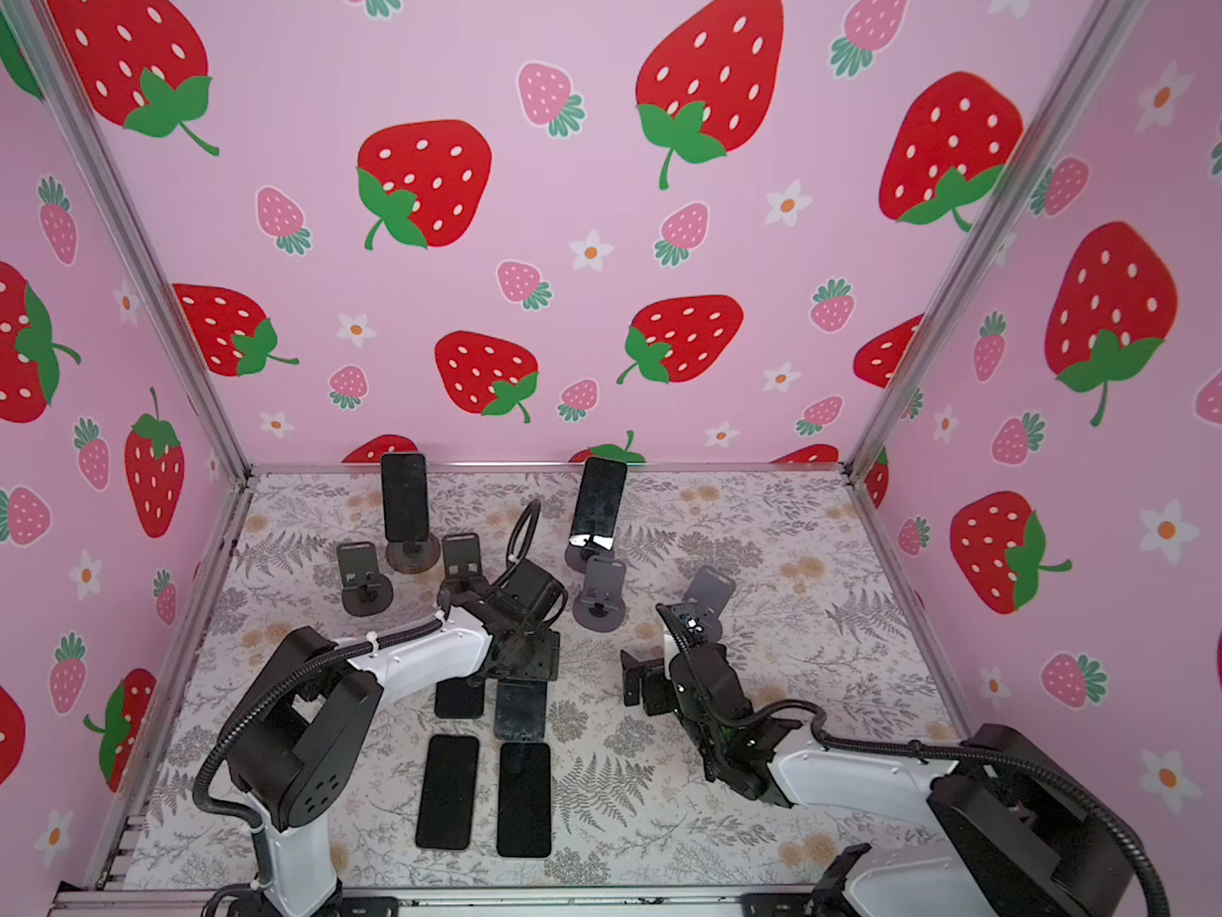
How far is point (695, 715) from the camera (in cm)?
69.8
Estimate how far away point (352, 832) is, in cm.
83.1
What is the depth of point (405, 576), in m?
1.082
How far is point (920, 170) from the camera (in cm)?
87.3
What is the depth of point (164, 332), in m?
0.999
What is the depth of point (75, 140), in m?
0.795
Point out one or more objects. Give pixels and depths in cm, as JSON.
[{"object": "purple edged black phone", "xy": [445, 816], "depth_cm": 83.2}, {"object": "black phone", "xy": [405, 519], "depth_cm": 102.3}, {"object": "grey round phone stand", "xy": [366, 593], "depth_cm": 105.5}, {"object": "grey stand", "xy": [708, 593], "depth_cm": 95.1}, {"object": "wooden base phone stand", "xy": [404, 556], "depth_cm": 110.1}]
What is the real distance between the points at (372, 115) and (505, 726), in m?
0.814
